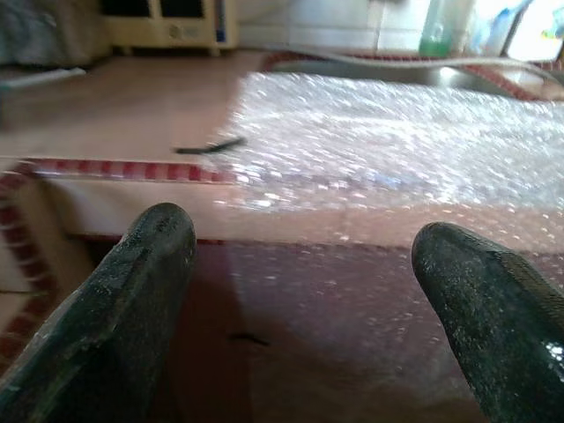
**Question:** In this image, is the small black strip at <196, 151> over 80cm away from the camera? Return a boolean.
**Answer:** False

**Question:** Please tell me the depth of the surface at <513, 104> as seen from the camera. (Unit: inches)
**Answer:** Approximately 15in.

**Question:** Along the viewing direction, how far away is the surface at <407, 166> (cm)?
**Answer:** Approximately 30cm.

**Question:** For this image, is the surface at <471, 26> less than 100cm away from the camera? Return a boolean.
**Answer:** True

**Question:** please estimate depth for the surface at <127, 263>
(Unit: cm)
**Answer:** Approximately 7cm.

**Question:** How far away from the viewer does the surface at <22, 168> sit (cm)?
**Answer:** Approximately 30cm.

